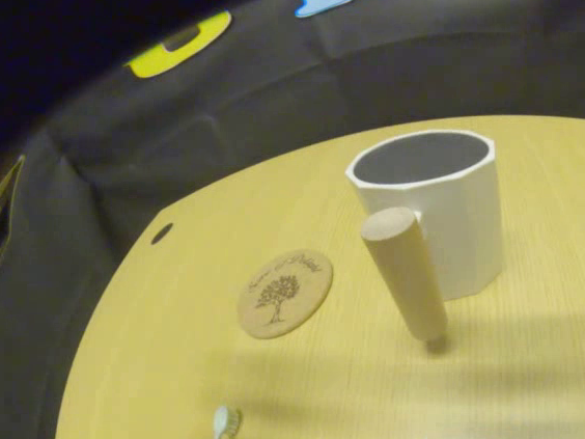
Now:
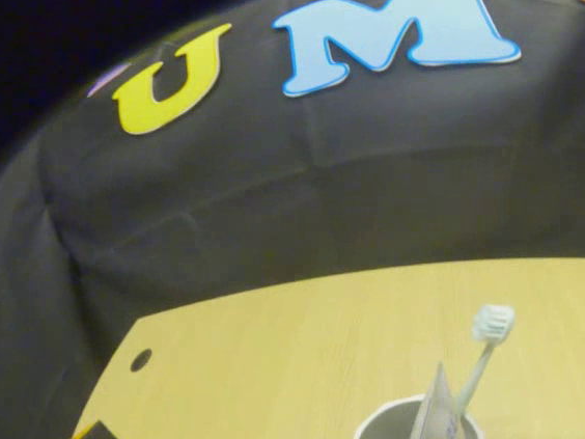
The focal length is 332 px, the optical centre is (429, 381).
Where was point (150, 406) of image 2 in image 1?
[167, 264]
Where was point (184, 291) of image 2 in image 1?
[204, 181]
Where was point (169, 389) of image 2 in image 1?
[186, 248]
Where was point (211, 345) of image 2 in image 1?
[229, 203]
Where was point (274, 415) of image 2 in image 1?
[285, 229]
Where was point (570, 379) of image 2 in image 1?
out of view
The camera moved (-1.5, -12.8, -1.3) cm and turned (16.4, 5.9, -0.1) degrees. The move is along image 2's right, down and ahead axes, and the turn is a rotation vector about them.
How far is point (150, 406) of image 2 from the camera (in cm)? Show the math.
In image 1: (167, 264)
Lens distortion: too large to triangulate
Estimated depth ≈ 33.4 cm
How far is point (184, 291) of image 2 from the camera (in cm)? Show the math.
In image 1: (204, 181)
Lens distortion: too large to triangulate
Estimated depth ≈ 52.8 cm
